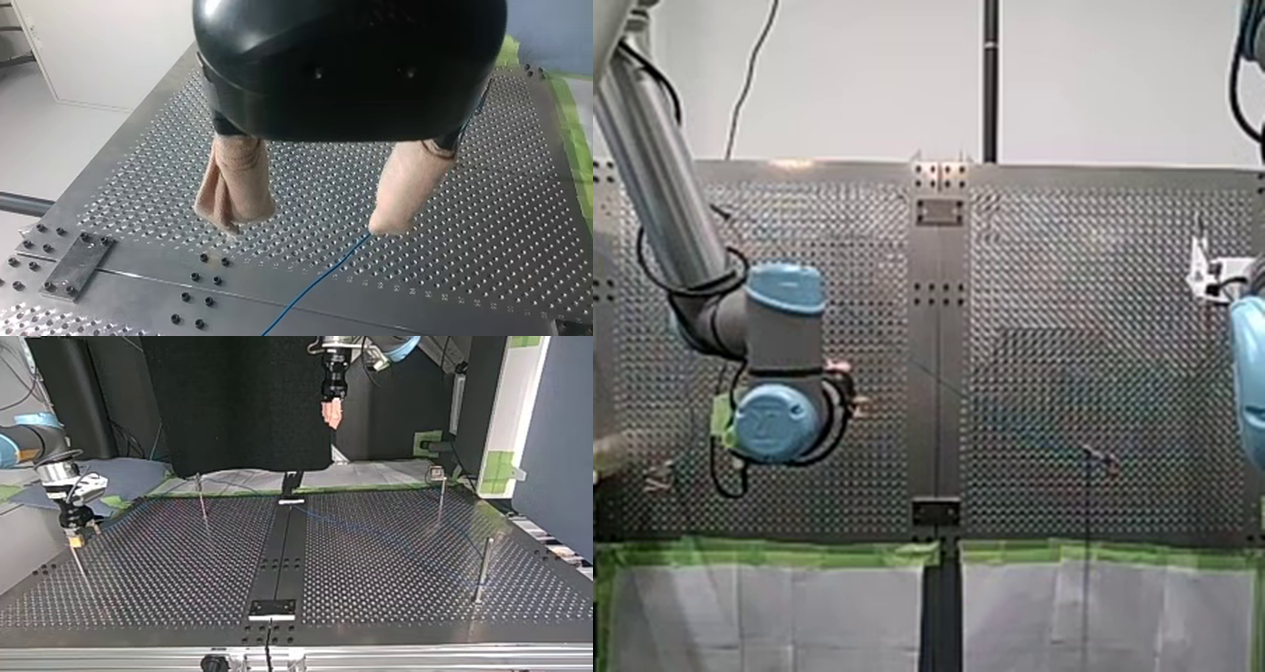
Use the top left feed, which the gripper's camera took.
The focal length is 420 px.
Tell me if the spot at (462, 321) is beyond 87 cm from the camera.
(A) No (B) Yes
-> A
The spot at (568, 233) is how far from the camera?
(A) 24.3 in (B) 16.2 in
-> A
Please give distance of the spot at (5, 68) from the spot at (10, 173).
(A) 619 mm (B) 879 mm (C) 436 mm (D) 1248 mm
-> B
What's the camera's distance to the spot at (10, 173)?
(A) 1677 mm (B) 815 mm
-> A
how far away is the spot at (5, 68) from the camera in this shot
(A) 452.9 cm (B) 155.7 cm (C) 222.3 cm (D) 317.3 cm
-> C
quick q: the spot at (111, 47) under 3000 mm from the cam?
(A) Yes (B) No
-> A
